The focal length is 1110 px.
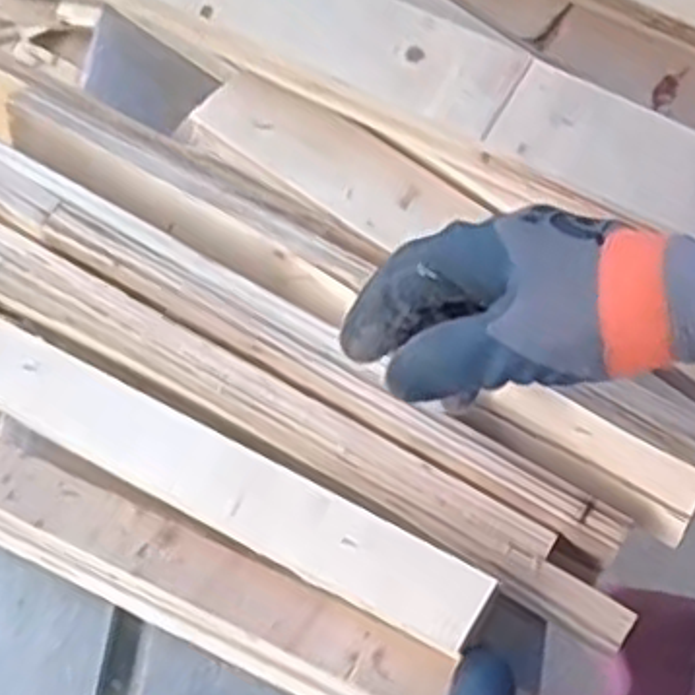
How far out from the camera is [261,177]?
60.9 centimetres

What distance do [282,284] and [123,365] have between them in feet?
0.296

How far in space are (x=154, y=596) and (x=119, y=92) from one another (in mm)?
326

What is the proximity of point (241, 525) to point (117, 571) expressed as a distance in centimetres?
6.4

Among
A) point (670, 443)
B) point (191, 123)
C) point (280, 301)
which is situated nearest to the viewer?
point (670, 443)

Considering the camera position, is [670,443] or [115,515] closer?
[670,443]

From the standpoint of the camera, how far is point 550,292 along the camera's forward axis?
412mm

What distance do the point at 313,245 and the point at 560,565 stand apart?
20.2 centimetres

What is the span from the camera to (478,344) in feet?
1.369

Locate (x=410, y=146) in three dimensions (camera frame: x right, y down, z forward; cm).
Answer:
(3.4, -10.4, 59.4)

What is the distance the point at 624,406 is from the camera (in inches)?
19.92

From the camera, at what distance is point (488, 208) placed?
1.947 feet

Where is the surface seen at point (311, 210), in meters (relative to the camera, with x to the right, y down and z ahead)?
(-0.017, -0.070, 0.594)

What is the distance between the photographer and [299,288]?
57.0cm

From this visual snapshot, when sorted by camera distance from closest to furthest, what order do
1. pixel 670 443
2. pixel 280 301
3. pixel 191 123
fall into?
pixel 670 443, pixel 280 301, pixel 191 123

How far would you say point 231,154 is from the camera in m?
0.612

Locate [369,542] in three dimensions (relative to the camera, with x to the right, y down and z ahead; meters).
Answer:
(0.011, 0.091, 0.511)

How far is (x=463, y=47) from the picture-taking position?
568 mm

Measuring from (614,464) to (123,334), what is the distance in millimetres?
252

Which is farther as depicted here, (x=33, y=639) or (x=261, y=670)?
(x=33, y=639)

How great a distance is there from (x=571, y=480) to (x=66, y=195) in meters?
0.289

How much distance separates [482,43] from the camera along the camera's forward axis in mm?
566

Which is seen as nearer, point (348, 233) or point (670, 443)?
point (670, 443)
